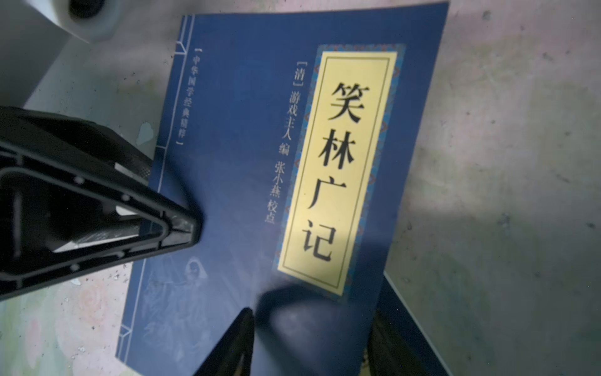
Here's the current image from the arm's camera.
Input: From the jaws, how far left or right is the dark blue book at (247, 182)?
Output: left: 2.7 cm
